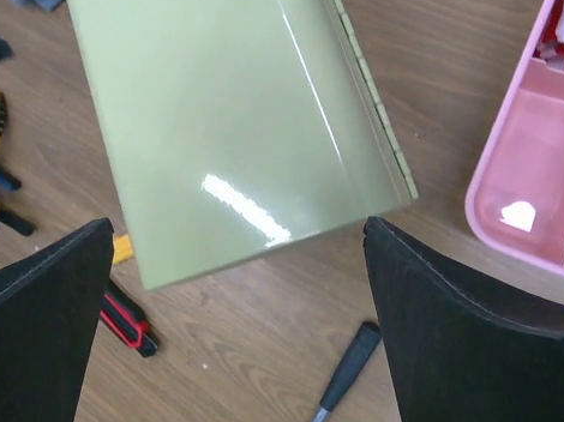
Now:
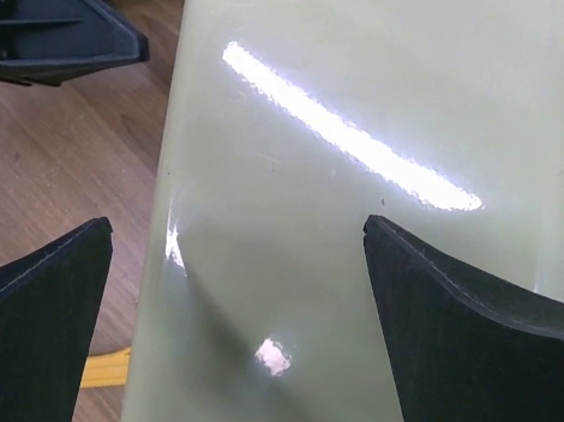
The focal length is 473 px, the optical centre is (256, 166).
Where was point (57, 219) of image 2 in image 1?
[99, 135]
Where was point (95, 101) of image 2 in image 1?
hidden
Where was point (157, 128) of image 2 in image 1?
hidden
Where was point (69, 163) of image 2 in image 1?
hidden
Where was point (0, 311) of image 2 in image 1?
on the gripper
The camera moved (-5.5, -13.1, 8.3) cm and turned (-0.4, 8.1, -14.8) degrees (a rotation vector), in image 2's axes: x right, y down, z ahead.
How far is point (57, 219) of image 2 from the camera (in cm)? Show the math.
Match in image 1: (99, 135)
Lens distortion: small
With the camera's turn undone = (99, 135) rotated by (0.4, -8.1, 14.8) degrees = (36, 79)
Parallax in y = 79 − 219 = -140 px
Pixels from centre = 79 − 166 = -87 px
Depth = (focal length × move down − pixels from centre × move ahead) / parallax = (473 × (-13.1) − (-87) × 8.3) / (-140) = (-6196.3 − (-722.1)) / (-140) = -5474.2 / (-140) = 39.1 cm
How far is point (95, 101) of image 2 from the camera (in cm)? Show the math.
Match in image 1: hidden, so can't triangulate
Estimated depth ≈ 39.6 cm
